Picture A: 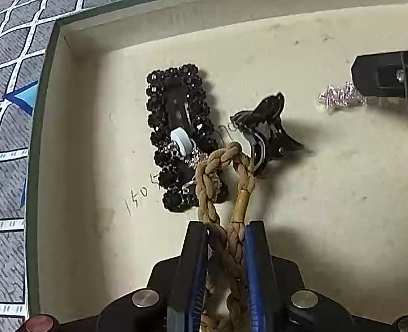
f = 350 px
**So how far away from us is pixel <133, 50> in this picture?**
About 0.201 m.

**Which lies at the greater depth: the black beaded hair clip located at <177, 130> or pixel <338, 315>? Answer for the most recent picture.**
The black beaded hair clip located at <177, 130>.

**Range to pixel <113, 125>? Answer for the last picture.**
About 0.173 m.

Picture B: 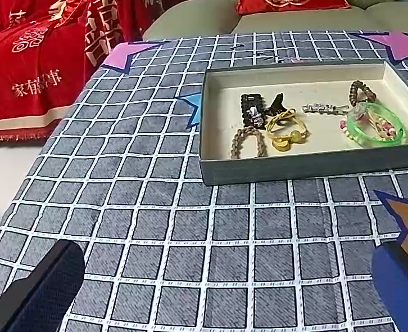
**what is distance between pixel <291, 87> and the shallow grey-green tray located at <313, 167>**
About 0.188 m.

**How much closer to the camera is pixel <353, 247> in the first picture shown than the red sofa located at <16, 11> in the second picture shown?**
1.395 m.

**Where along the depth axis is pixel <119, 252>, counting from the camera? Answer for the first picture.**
About 0.138 m.

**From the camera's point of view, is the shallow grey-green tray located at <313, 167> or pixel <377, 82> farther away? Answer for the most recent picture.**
Pixel <377, 82>.

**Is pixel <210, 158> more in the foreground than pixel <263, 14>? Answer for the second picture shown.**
Yes.

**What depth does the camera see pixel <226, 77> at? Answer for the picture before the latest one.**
About 0.181 m.

